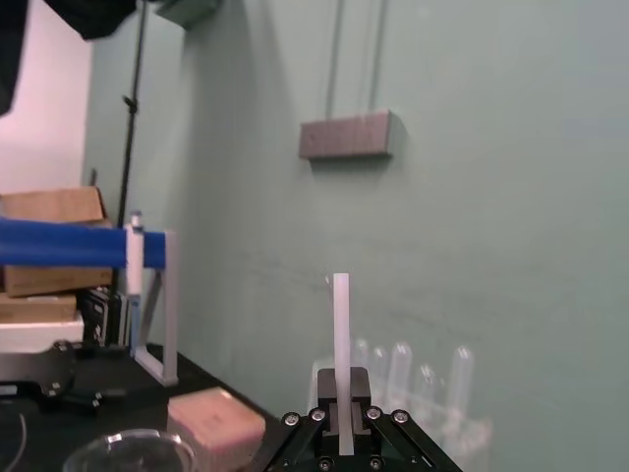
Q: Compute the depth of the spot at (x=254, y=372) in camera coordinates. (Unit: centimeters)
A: 111.6cm
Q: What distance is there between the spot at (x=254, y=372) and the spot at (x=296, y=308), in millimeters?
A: 264mm
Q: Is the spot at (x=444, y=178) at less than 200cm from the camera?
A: yes
